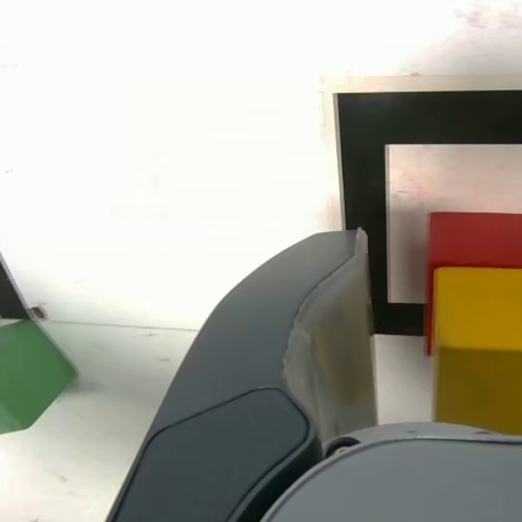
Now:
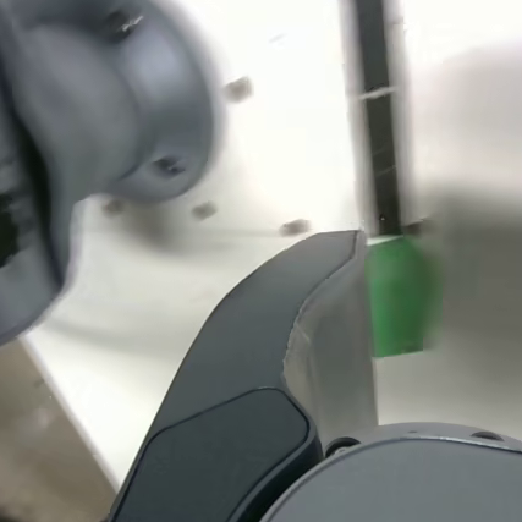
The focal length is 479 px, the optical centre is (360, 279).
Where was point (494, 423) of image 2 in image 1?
hidden
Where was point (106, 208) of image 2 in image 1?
out of view
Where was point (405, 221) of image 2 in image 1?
[25, 305]
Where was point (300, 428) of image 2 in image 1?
on the gripper
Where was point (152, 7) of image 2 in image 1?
out of view
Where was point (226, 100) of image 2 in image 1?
out of view
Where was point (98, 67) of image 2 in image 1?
out of view
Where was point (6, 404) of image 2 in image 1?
out of view
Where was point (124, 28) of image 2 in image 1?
out of view
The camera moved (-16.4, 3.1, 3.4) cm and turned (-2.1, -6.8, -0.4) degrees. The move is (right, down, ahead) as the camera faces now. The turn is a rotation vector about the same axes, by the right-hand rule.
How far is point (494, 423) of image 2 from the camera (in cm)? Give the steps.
In image 1: hidden, so can't triangulate
Estimated depth ≈ 29.1 cm
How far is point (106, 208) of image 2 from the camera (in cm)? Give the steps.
In image 1: out of view, so can't triangulate
Estimated depth ≈ 26.8 cm
